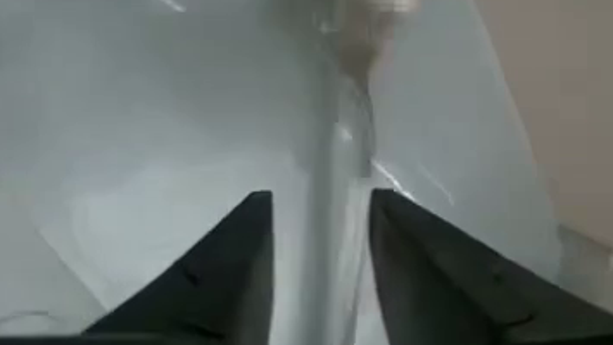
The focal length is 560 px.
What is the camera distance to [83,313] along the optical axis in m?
0.14

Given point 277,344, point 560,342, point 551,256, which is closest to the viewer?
point 560,342

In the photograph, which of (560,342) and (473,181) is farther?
(473,181)

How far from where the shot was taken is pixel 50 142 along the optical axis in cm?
12.4

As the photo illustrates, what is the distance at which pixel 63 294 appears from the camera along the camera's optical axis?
0.14 m

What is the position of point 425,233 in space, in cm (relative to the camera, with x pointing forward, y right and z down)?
(8.6, 1.8, 0.9)

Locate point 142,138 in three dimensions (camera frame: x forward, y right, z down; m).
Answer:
(0.130, -0.038, -0.008)

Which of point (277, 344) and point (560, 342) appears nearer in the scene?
point (560, 342)

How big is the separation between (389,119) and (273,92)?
0.03 meters

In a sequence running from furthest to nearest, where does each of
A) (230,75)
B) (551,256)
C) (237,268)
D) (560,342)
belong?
(551,256)
(230,75)
(237,268)
(560,342)

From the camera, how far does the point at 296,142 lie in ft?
0.47

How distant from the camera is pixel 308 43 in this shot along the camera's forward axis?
0.449 ft

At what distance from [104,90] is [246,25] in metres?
0.04

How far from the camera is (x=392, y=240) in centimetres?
9.1

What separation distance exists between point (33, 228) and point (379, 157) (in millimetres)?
88

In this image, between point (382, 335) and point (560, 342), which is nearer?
point (560, 342)

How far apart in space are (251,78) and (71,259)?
0.06m

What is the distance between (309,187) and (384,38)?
43mm

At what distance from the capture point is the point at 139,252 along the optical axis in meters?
0.14

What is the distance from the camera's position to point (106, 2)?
0.12m

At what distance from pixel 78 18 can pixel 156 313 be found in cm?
8.0

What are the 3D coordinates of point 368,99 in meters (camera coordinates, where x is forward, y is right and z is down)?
(0.147, 0.016, -0.019)

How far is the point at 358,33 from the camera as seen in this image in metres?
0.14
